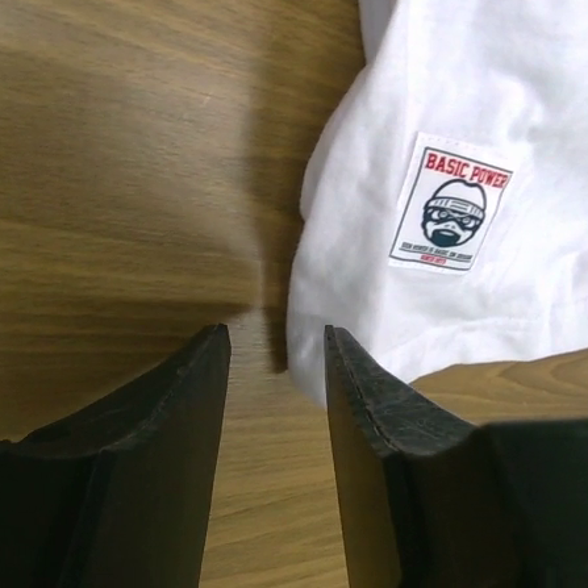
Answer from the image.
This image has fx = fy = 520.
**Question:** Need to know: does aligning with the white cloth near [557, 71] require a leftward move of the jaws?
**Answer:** no

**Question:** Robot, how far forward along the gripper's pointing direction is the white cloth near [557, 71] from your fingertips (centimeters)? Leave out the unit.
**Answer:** 5.6

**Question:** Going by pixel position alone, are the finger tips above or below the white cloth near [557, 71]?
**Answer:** below

